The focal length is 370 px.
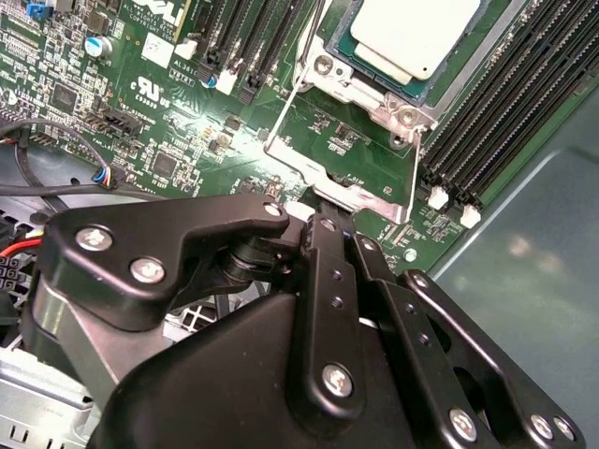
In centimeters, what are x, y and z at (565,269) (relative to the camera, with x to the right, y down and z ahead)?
(10.4, 1.8, 14.3)

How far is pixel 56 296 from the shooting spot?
0.220 ft

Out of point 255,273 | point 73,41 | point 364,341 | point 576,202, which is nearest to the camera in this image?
point 364,341

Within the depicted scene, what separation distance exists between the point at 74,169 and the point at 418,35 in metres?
0.202

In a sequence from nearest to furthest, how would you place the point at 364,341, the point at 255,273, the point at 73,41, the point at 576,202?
the point at 364,341 < the point at 255,273 < the point at 576,202 < the point at 73,41

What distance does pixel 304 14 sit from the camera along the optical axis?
0.530 feet

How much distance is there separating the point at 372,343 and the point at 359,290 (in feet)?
0.081

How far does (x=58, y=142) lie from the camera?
0.655ft

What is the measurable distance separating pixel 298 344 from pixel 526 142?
0.548 feet

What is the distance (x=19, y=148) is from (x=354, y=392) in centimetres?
22.4

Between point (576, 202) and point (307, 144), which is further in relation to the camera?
point (307, 144)

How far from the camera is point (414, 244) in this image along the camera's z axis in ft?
0.703

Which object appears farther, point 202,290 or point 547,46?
point 547,46

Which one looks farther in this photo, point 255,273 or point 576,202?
point 576,202

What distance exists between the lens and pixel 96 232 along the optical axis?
71 millimetres

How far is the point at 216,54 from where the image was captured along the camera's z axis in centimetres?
16.2

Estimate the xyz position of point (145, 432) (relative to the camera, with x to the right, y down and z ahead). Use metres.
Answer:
(-0.020, 0.028, 0.049)

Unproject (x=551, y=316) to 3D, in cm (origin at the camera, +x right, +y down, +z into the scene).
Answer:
(12.2, 4.5, 17.6)

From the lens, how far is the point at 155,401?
0.053 m

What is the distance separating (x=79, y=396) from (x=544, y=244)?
0.223 m

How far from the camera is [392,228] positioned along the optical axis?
21.0 cm

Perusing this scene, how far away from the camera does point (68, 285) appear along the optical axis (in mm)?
66

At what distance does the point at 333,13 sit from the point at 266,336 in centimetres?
14.4
